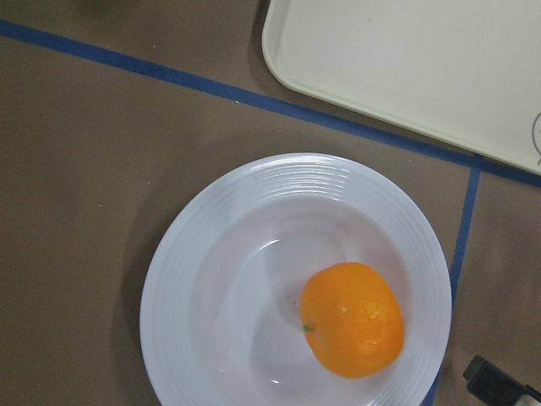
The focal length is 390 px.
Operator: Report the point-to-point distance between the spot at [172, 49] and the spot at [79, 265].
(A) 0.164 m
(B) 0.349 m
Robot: (A) 0.164 m
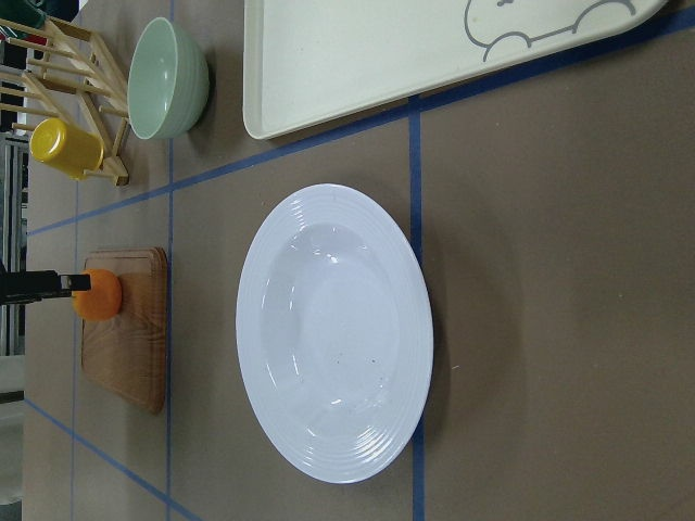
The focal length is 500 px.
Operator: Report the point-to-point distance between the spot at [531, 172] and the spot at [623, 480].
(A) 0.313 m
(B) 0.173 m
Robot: (B) 0.173 m
